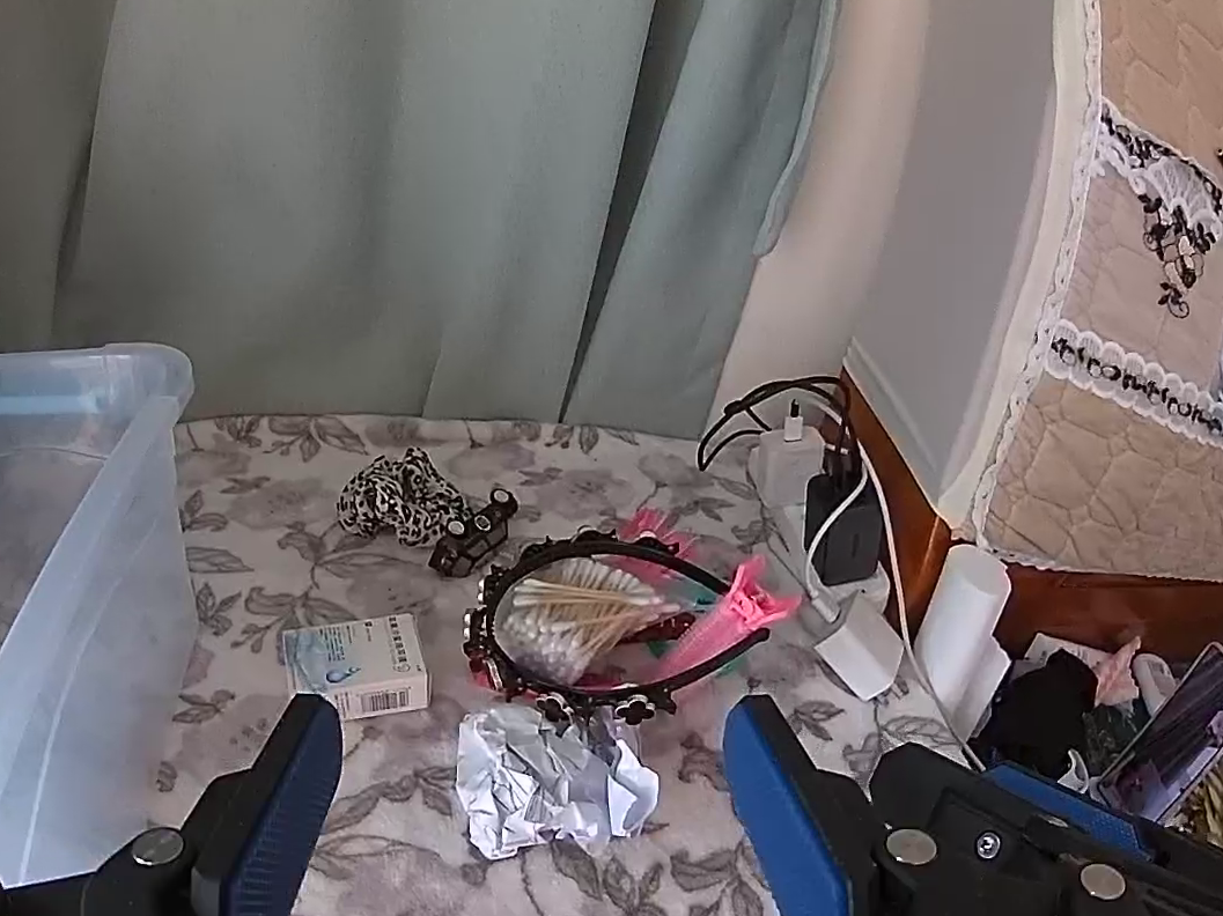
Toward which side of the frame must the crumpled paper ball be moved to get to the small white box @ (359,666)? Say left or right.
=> Left.
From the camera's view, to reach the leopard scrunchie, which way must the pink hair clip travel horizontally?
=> Left.
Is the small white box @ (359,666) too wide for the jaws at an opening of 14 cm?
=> No.
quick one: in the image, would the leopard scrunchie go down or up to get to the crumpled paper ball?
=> Down.
